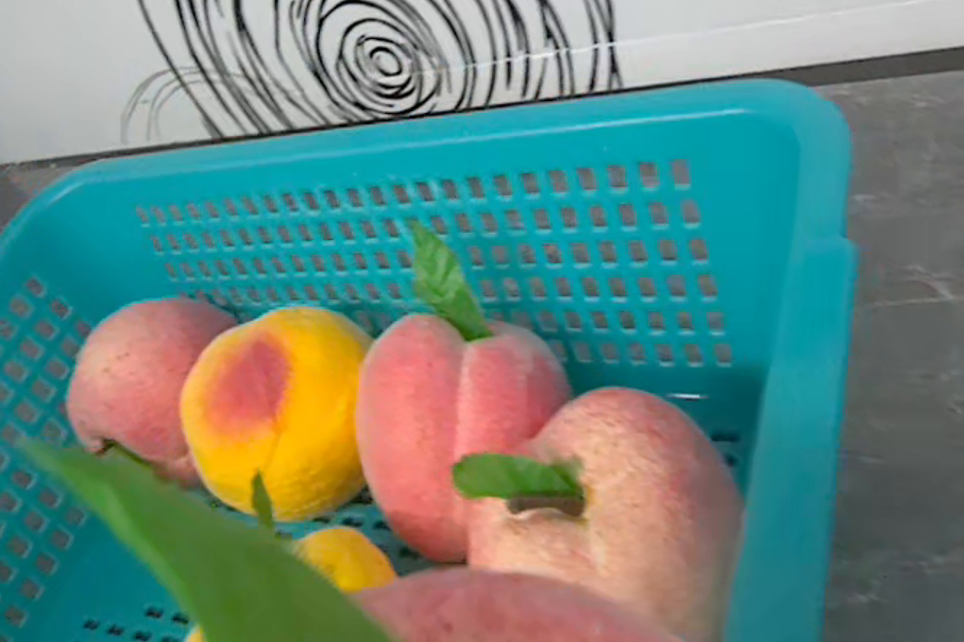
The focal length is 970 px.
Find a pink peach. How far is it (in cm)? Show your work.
Position in the image: (452, 399)
Edges: (381, 508), (502, 323)
Size in the image = √((502 - 381)² + (508 - 323)²) = 221 px
True size ≈ 6.7 cm
Depth = focal length × true size / size in the image = 970 × 6.7 / 221 = 29.4 cm
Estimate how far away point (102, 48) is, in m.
0.669
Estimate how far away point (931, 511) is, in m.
0.293
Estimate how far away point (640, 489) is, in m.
0.252
